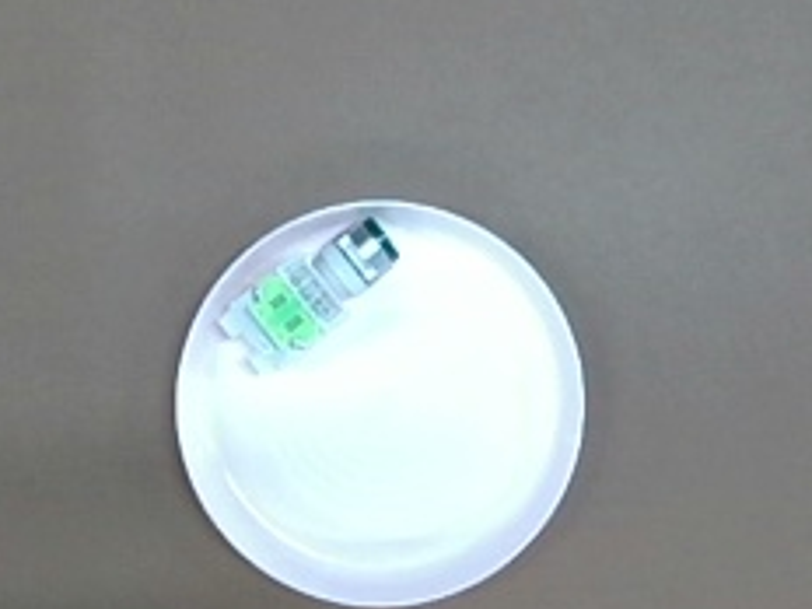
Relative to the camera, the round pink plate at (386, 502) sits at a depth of 630 mm.
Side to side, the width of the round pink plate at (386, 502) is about 186 mm.
